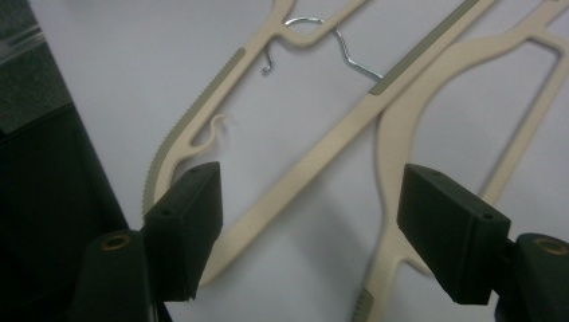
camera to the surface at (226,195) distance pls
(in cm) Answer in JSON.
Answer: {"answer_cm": 15.3}
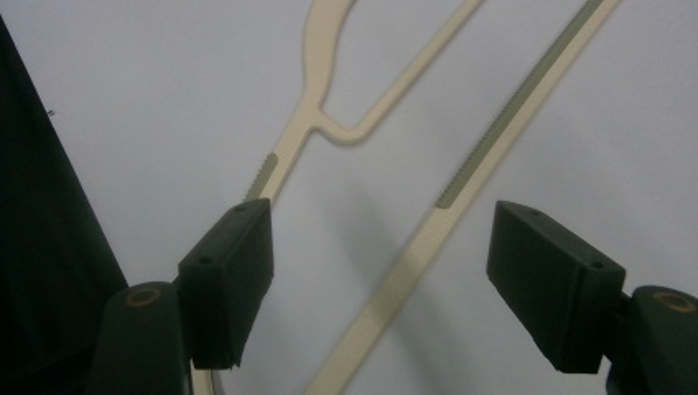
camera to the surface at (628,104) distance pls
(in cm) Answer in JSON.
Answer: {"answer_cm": 17.6}
